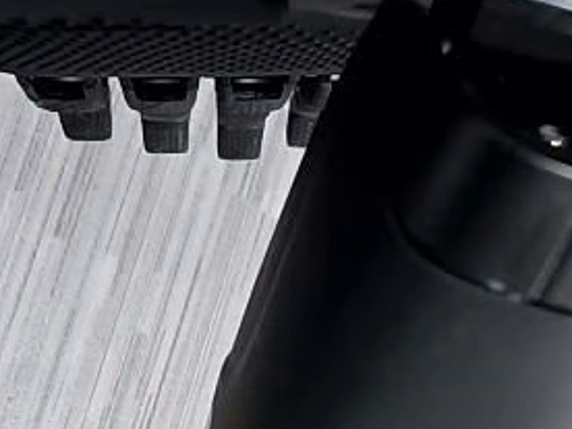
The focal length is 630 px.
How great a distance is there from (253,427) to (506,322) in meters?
0.035

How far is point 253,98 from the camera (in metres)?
0.165

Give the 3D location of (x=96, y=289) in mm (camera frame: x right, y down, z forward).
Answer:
(-270, 107, 876)

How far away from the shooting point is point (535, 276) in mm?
61

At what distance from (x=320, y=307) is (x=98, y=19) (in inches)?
1.76

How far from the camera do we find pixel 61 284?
822 mm

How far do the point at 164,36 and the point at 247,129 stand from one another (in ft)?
0.359

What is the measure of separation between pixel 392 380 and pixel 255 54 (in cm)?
5.6

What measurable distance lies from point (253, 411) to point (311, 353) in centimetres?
1.5

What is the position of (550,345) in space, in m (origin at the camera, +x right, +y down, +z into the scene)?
(0.025, 0.013, 0.065)

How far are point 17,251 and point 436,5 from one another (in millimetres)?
778

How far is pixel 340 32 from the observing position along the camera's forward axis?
9.2cm

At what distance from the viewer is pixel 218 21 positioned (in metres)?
0.074

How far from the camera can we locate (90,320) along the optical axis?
2.880 ft

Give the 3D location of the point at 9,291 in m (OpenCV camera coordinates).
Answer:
(-0.344, 0.097, 0.755)

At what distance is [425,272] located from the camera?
0.062 meters

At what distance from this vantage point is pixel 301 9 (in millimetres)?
68

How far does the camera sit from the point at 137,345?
3.195 ft
